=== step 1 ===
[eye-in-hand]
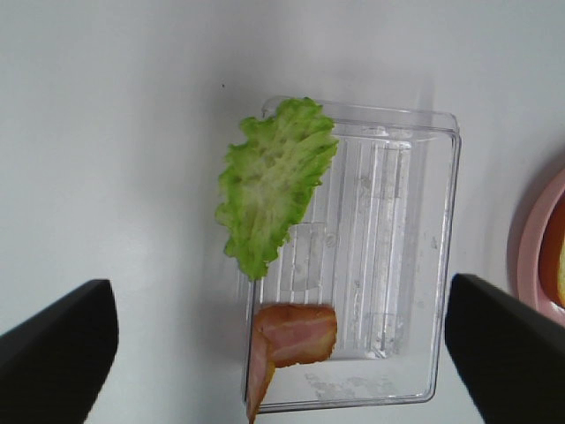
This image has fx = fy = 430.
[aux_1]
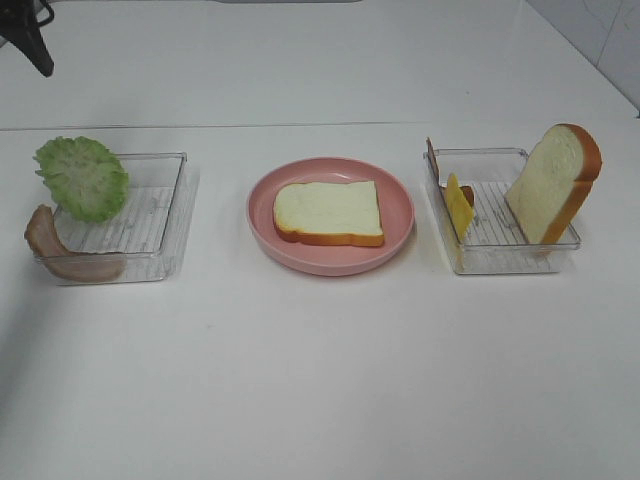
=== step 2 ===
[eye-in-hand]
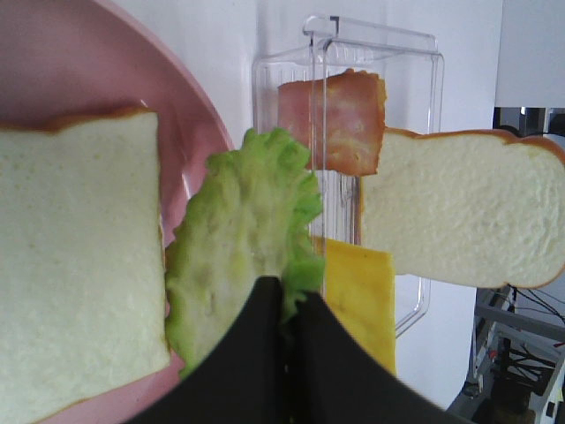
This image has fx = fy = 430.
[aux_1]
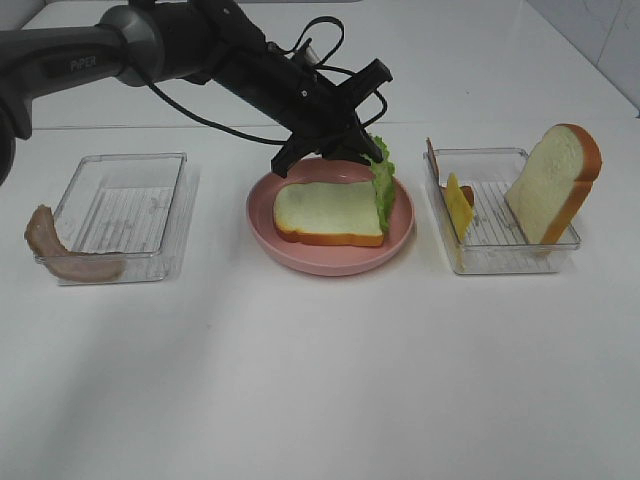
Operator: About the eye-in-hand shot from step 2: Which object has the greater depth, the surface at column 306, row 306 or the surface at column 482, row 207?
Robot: surface at column 482, row 207
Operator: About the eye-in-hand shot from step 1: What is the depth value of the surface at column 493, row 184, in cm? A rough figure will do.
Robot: 36
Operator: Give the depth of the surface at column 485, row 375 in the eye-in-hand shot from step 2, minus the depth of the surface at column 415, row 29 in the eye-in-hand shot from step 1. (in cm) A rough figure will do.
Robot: 288
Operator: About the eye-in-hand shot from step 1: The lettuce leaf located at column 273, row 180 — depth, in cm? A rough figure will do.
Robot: 26
